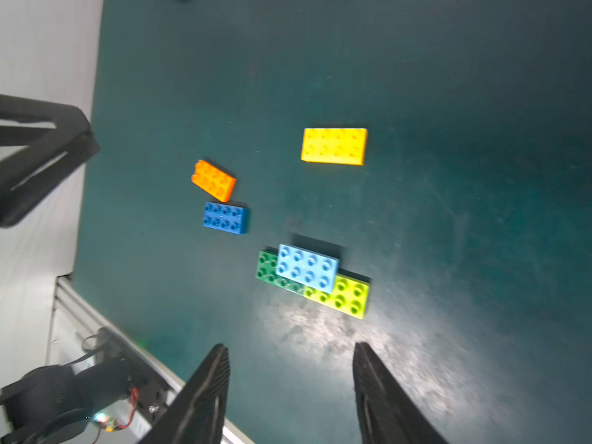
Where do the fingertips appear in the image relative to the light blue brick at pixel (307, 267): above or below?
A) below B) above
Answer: A
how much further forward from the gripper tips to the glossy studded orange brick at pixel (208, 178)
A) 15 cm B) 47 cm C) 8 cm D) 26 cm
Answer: D
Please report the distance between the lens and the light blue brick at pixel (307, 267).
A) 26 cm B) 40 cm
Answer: A
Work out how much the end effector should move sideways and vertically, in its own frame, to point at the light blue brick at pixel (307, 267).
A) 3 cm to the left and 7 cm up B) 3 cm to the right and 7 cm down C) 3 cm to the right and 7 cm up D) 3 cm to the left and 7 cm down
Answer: B
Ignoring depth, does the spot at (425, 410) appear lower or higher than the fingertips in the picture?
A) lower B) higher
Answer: A
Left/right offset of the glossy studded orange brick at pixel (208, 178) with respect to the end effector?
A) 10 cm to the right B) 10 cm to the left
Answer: B
